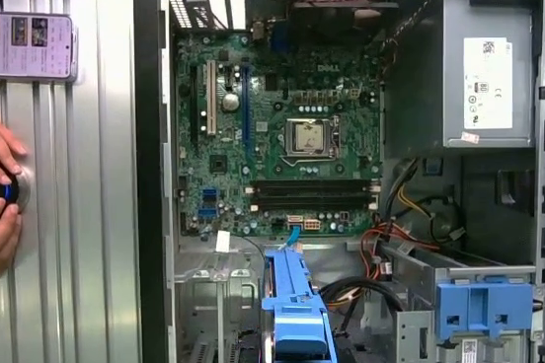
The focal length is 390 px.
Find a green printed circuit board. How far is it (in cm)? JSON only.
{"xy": [279, 130], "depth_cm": 47.0}
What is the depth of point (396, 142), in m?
0.451
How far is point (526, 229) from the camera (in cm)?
35.5
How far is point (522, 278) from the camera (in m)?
0.338
